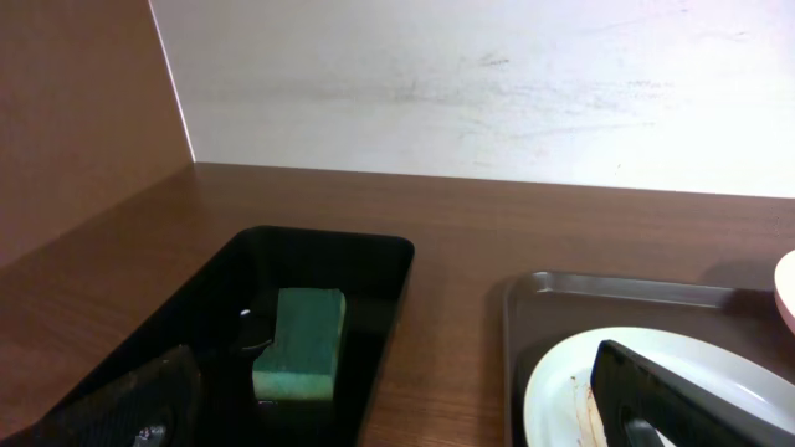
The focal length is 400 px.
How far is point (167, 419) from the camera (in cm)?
8.5
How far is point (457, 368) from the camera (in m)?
0.305
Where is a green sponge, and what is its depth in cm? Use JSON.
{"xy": [293, 373], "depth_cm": 26.7}
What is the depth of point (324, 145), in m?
0.646
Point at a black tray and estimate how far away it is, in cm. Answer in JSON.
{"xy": [275, 258], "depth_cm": 41.9}
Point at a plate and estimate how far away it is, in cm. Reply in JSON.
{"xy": [562, 415], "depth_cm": 26.5}
